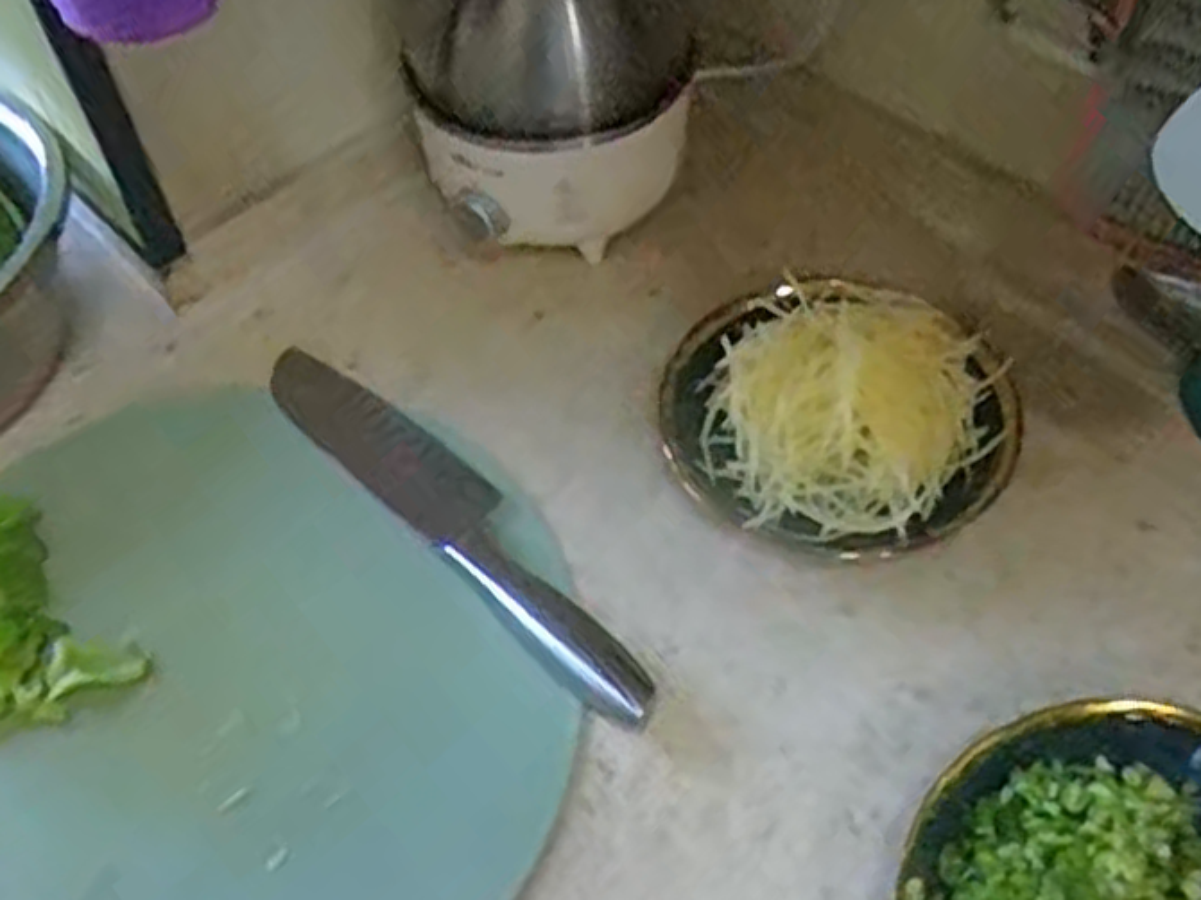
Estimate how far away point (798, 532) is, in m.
0.555
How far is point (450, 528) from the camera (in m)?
0.578
